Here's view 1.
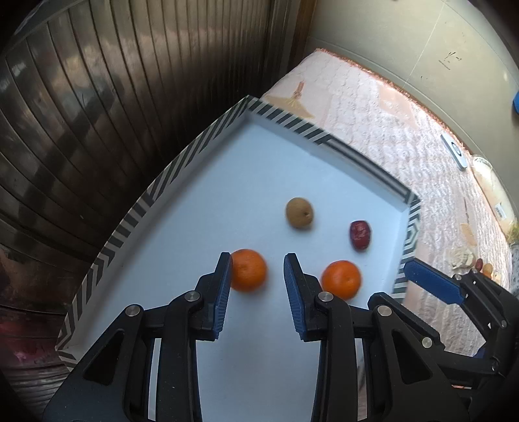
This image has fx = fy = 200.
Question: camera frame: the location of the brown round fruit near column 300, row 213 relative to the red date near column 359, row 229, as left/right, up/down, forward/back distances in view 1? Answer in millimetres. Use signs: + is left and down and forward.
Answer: [57, -15, -4]

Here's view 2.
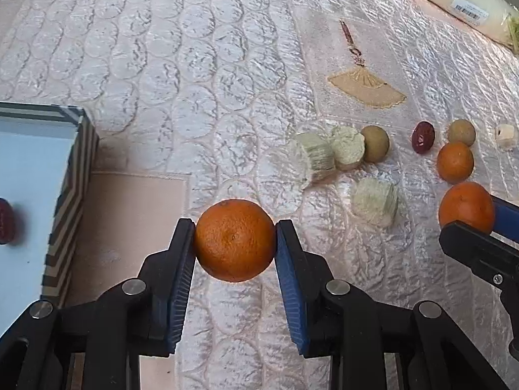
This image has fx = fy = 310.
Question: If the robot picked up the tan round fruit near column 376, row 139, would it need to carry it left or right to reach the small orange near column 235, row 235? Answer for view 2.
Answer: left

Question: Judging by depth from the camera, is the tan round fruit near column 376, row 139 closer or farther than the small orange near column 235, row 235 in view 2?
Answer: farther

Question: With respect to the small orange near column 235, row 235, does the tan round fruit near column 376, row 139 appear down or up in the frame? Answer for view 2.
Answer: up

